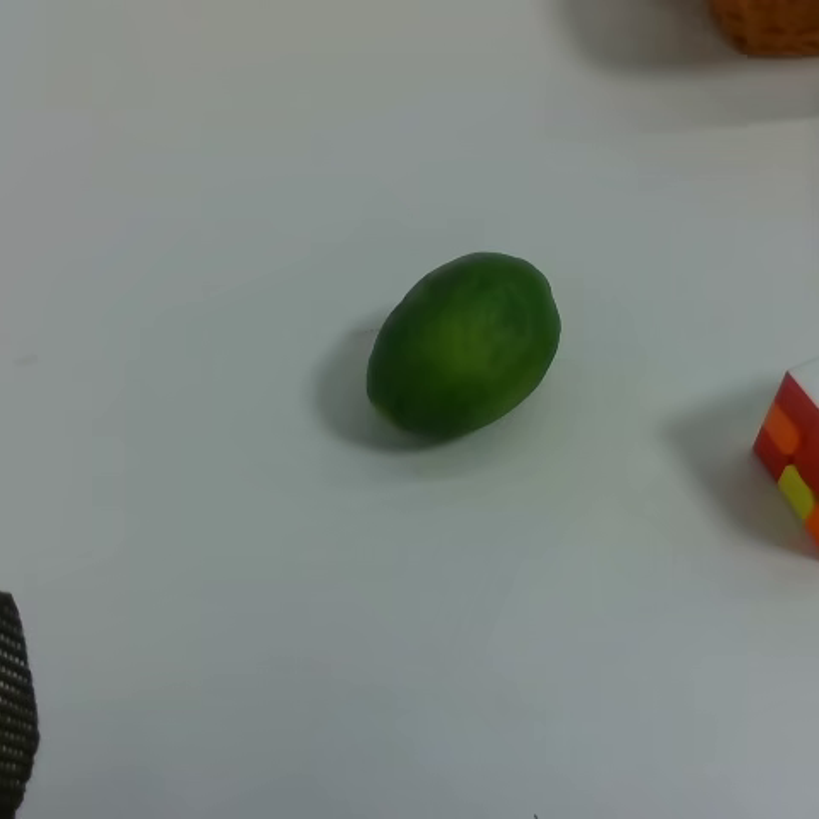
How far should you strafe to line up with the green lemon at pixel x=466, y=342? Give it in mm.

17 to the right

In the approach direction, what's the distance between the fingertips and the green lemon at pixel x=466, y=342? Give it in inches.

8.0

